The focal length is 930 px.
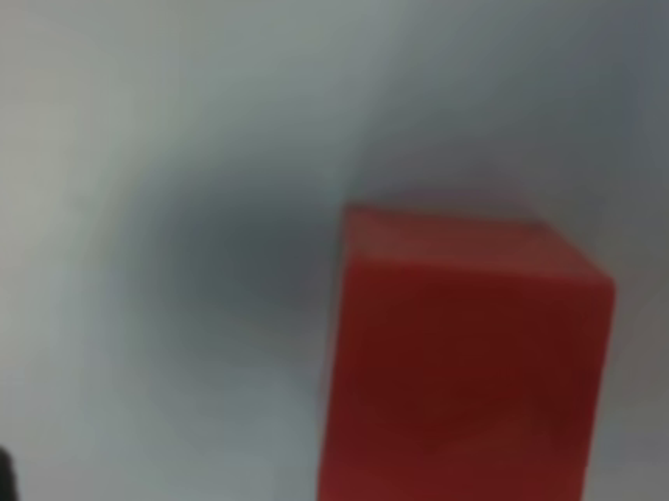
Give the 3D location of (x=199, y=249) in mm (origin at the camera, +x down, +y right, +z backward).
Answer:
(0, -23, -160)

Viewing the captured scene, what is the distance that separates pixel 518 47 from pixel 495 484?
7.1 cm

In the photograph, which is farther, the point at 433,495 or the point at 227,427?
the point at 227,427

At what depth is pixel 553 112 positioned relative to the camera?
0.514 ft

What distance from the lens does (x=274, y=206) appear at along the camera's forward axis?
0.159 meters

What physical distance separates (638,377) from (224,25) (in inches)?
3.65

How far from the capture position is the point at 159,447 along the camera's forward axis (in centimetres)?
16.6

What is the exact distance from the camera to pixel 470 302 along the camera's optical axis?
0.127 metres

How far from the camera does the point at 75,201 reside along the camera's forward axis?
0.519ft

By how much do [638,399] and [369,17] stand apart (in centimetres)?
8.0

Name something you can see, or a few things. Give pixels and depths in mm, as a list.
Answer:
- red block (464, 367): 128 mm

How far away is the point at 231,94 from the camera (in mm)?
156

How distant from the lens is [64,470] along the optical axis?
0.166 m

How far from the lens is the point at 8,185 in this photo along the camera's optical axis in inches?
6.21

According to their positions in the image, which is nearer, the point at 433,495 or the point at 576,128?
the point at 433,495

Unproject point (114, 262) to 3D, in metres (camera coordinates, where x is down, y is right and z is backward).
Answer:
(0.002, -0.038, -0.160)

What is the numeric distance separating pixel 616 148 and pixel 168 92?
7.5cm
